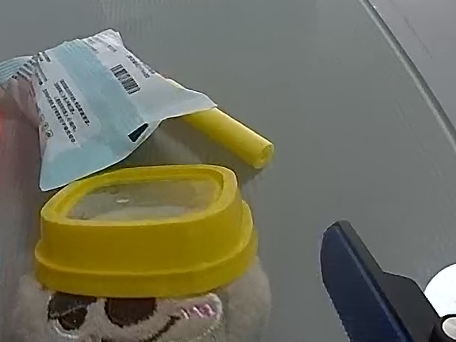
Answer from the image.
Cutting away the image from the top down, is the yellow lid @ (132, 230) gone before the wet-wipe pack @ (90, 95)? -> no
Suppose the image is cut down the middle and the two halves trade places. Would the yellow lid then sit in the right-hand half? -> yes
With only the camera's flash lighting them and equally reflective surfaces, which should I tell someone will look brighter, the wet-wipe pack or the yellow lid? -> the yellow lid
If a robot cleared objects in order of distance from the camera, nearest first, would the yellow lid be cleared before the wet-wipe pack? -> yes
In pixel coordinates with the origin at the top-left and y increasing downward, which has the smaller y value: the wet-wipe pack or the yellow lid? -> the wet-wipe pack
